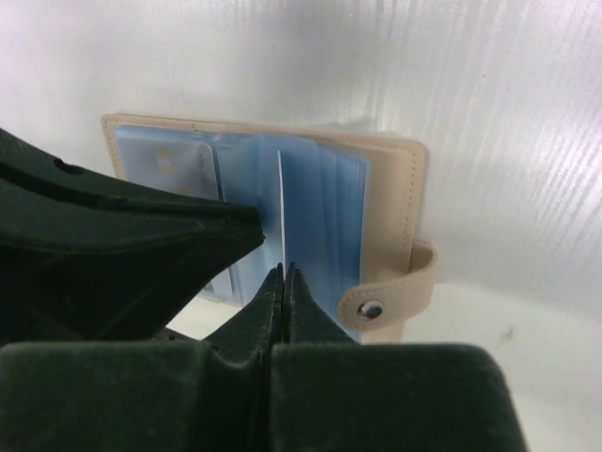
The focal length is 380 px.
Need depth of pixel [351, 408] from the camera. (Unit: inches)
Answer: The depth is 1.2 inches.
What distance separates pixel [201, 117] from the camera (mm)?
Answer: Estimated at 171 millimeters.
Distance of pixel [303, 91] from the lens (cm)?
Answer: The depth is 14.6 centimeters.
